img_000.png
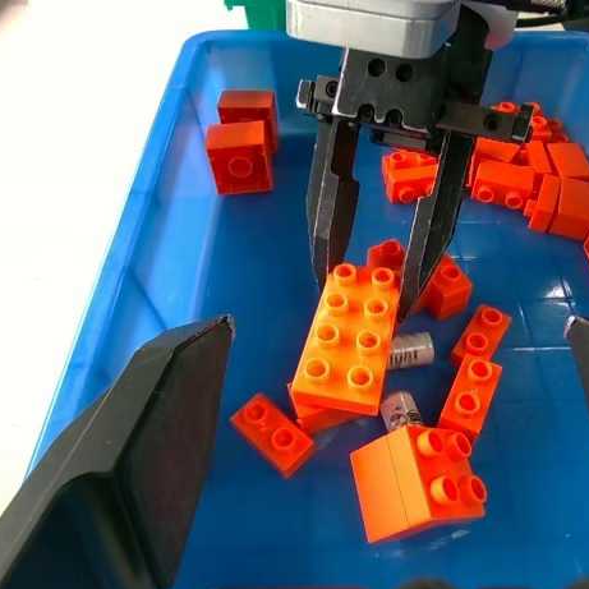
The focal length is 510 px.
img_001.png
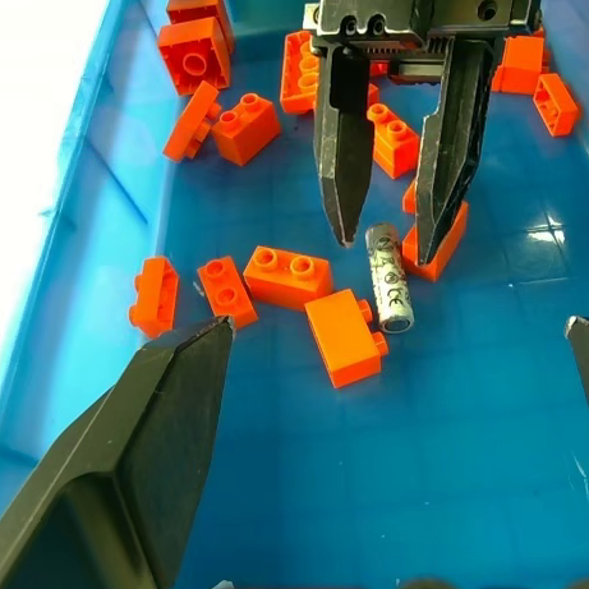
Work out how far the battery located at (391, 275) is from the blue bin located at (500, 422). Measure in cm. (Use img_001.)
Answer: ~6.8cm.
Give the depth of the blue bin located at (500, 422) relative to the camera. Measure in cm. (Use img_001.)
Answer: ~18.0cm.
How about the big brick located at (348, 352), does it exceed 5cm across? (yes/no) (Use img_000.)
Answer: No.
